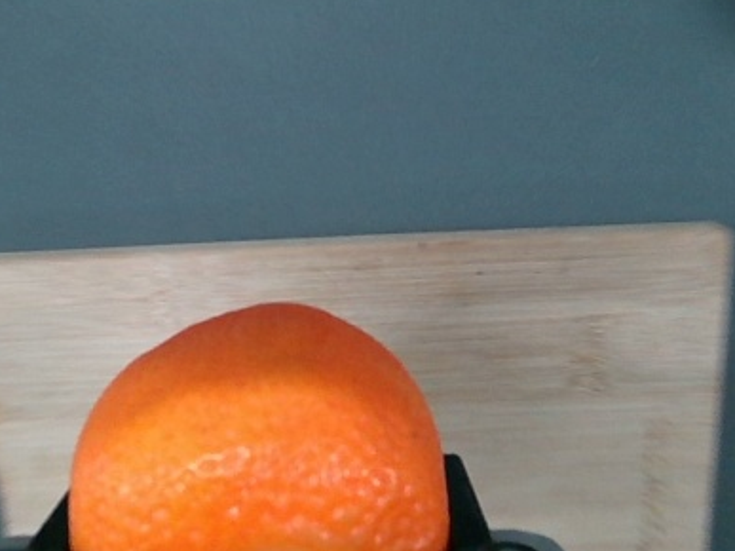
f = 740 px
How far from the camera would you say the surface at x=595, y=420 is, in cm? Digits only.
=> 33
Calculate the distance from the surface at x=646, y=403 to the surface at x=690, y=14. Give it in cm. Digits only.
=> 17
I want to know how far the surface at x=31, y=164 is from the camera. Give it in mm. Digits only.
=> 307
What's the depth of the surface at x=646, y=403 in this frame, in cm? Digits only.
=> 33
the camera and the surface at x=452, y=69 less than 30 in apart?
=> yes
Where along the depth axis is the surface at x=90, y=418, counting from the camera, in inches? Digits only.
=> 5
